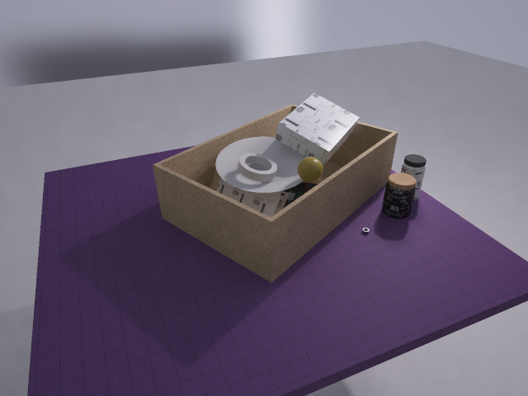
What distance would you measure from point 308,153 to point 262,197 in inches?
7.50

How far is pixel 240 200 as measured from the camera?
1.119 m

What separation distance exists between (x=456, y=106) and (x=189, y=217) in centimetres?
368.4

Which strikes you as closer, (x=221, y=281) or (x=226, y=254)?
(x=221, y=281)

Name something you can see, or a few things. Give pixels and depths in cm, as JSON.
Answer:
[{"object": "box", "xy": [317, 128], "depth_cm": 115.5}, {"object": "ball", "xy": [310, 169], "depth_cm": 102.0}]

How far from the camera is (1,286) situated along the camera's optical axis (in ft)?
6.201

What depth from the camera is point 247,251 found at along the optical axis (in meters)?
0.925

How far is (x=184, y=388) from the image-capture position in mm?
696

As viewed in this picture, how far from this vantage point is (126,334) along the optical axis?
0.795 metres

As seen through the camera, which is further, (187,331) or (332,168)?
(332,168)

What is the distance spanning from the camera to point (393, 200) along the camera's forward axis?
3.572 ft

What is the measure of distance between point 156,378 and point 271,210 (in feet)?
1.627

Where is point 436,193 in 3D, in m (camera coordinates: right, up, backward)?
(1.097, 0.029, -2.559)

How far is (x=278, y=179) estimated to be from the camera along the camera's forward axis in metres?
1.095

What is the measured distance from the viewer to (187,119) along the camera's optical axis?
368.8cm

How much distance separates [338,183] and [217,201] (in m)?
0.311

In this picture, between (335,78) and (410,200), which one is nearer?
(410,200)

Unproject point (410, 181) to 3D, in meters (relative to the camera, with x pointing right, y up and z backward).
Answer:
(0.392, 0.043, -1.074)
